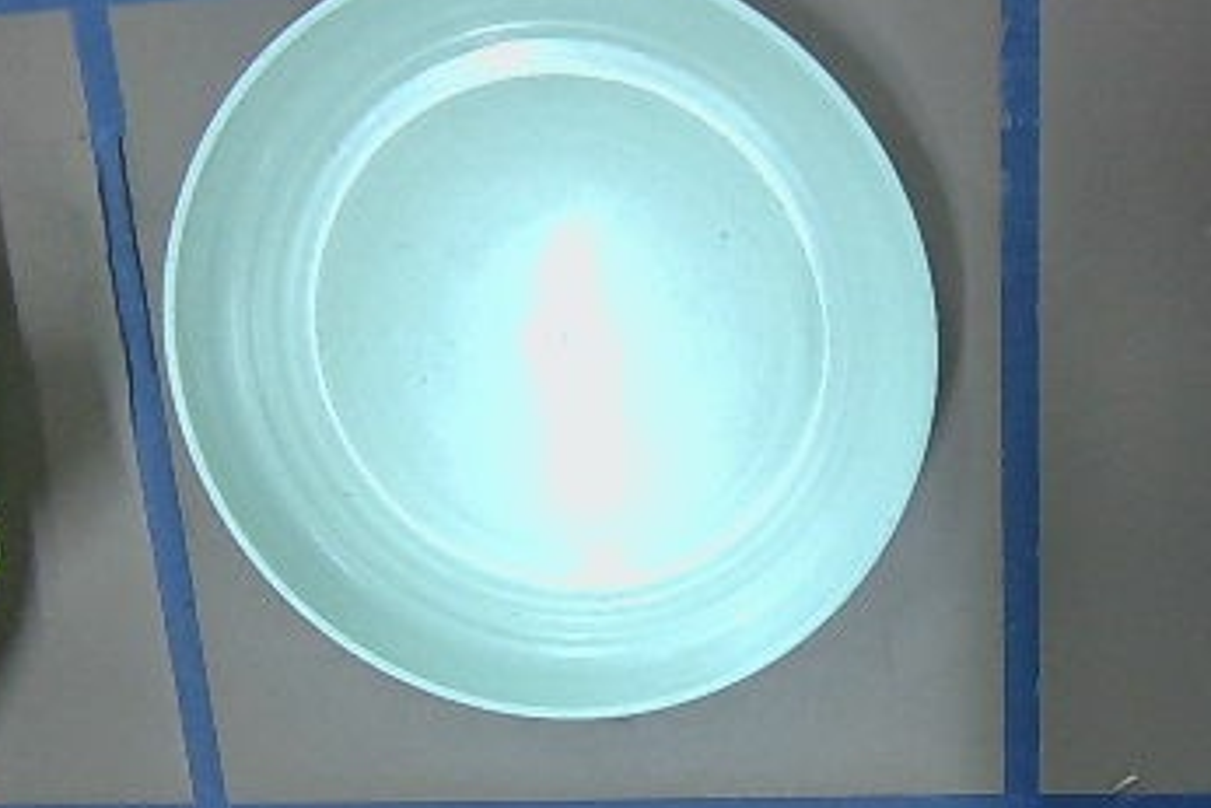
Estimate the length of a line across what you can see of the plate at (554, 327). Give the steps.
Physical span ≈ 19.6 cm
Edge pixels: (166, 328), (936, 328)
Span in the image = 936 - 166 = 770 px
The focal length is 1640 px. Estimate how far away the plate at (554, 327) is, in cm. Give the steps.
Depth = focal length × physical span / span in the image = 1640 × 19.6 / 770 = 41.7 cm
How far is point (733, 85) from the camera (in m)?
0.402
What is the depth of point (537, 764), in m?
0.472
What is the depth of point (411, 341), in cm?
43.2
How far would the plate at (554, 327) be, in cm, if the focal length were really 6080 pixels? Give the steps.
Depth = focal length × physical span / span in the image = 6080 × 19.6 / 770 = 154.8 cm
